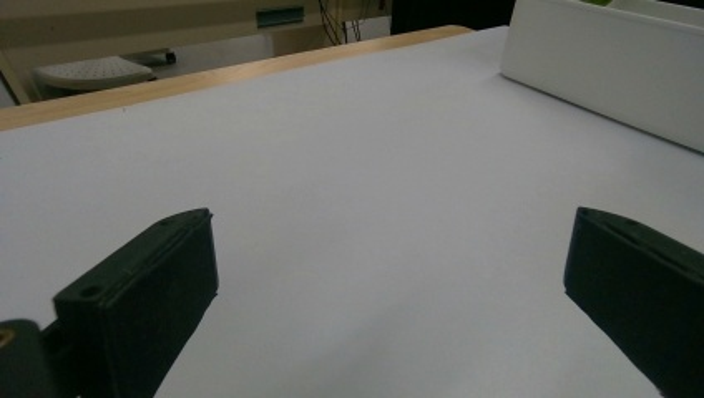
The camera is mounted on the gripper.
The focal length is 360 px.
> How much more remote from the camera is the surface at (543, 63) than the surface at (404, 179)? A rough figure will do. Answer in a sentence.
That's about 0.12 m.
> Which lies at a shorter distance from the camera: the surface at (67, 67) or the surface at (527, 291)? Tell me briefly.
The surface at (527, 291), it seems.
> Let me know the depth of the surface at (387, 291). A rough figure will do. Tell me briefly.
Looks like 0.19 m.
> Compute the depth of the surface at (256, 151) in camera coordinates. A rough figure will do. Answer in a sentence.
The camera is 0.28 m from the surface at (256, 151).
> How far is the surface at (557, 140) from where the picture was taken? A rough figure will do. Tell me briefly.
Roughly 0.32 m.
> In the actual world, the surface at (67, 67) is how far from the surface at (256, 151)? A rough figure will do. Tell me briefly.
About 1.75 m.
